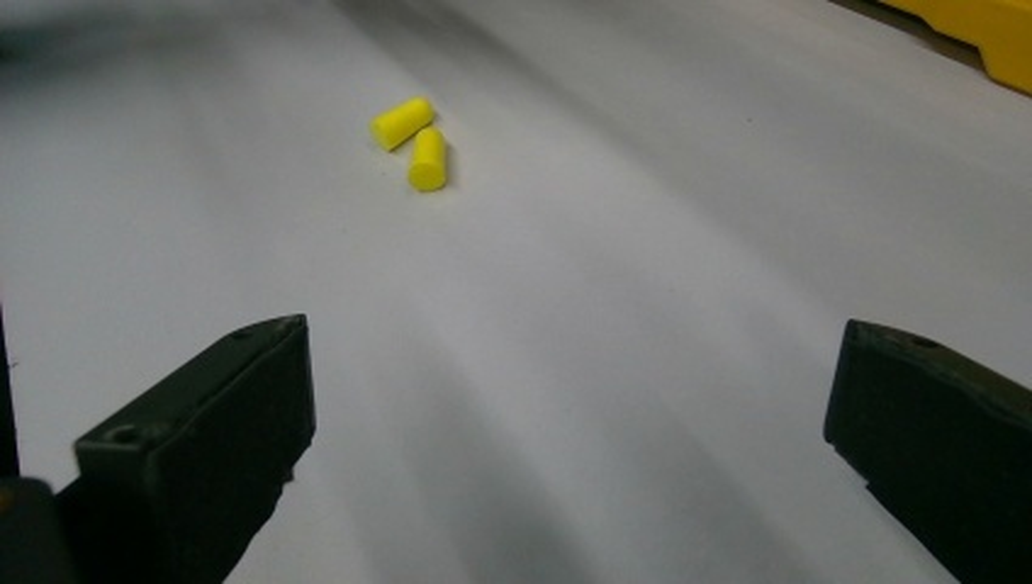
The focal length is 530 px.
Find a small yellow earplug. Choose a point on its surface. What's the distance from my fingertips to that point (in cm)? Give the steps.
Where the fingertips would meet: at (557, 322), depth ≈ 11.2 cm
Small yellow earplug: at (400, 122), depth ≈ 19.6 cm
Ahead = object depth - fingertip depth = 19.6 - 11.2 = 8.4 cm
Right of the fingertips ≈ -5.1 cm
Down from the fingertips ≈ -6.9 cm
Distance = √(ahead² + right² + down²) = √(8.4² + (-5.1)² + (-6.9)²) = 12.0 cm
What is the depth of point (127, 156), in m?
0.222
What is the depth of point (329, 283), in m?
0.168
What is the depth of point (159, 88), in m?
0.250
